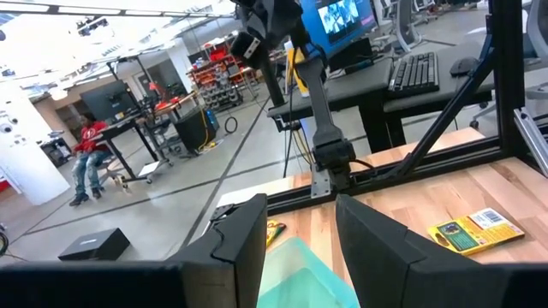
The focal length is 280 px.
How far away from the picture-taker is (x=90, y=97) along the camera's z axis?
12.312 ft

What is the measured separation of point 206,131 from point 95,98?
63.46 inches

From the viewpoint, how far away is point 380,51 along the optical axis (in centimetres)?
117.7

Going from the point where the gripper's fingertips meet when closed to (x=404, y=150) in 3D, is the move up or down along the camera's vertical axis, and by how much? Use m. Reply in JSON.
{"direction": "up", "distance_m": 0.037}

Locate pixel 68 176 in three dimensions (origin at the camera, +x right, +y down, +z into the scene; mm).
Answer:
(-3777, 364, 4973)

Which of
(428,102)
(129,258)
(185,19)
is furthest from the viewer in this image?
(185,19)

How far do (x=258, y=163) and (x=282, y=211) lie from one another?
2485mm

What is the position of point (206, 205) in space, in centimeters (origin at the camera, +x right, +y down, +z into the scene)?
(-69.0, 48.8, 274.7)

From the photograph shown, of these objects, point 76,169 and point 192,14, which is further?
point 192,14

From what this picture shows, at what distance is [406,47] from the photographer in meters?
3.424

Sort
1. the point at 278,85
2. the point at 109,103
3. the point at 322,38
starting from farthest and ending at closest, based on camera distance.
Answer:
the point at 109,103, the point at 278,85, the point at 322,38

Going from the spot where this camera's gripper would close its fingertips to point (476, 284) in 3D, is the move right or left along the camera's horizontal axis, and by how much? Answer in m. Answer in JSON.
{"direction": "right", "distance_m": 0.019}

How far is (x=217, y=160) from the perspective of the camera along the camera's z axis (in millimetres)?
3799

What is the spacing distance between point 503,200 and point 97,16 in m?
5.967

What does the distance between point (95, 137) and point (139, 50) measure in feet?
7.173

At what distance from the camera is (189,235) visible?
2382 millimetres

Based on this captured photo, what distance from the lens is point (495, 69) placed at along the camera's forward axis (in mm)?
511

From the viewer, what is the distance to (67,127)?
506.0 cm

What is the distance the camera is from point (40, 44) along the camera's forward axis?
4491mm

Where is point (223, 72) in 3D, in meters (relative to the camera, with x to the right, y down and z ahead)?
(-1.067, -1.687, 5.537)

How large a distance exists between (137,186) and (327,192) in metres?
4.029

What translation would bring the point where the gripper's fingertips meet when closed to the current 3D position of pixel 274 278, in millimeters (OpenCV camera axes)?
(-14, 211, 412)

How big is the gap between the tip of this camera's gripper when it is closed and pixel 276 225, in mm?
569

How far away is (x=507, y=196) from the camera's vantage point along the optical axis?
493 millimetres

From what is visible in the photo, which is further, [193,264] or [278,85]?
[278,85]

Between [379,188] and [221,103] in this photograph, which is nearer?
[379,188]

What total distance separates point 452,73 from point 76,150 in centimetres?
483.6
